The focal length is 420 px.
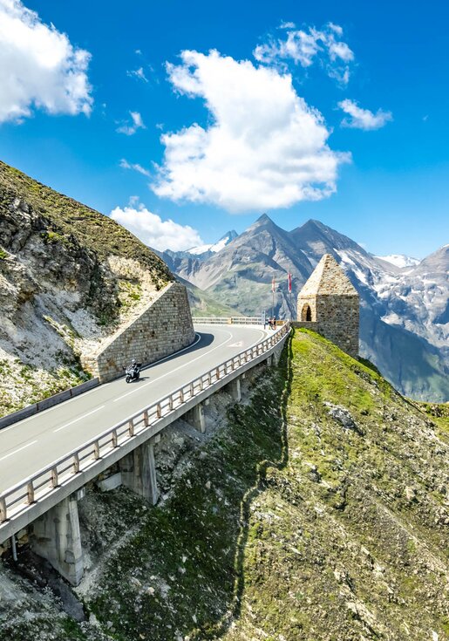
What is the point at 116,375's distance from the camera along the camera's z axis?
93.2 ft

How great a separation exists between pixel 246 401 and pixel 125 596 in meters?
17.0

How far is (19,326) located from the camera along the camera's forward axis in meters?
24.0

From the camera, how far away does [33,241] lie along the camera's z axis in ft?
96.6

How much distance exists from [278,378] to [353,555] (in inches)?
610

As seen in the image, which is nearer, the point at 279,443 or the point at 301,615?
the point at 301,615

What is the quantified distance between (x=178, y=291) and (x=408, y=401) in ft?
99.2

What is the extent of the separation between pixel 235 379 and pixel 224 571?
13.2 metres

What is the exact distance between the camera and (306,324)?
165 ft

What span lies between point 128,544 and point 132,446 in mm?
3275

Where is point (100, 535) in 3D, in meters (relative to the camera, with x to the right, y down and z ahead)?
(-4.22, 7.34, 14.33)

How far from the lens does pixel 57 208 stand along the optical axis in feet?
136

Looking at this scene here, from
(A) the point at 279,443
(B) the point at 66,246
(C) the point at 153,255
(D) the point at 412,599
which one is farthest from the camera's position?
(C) the point at 153,255

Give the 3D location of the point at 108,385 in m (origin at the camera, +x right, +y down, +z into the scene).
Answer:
(-7.34, 4.08, 26.59)

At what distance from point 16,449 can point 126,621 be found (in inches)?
289

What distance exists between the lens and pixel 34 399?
21.5m

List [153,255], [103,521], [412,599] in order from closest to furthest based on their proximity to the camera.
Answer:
[103,521], [412,599], [153,255]

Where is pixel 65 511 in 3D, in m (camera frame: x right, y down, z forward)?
(-4.81, 5.78, 12.73)

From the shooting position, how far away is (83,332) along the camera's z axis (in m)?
28.7

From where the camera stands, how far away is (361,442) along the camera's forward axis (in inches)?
1217

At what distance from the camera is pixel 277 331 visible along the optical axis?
3903 cm

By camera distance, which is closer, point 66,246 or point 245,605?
point 245,605

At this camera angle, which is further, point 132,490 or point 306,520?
point 306,520
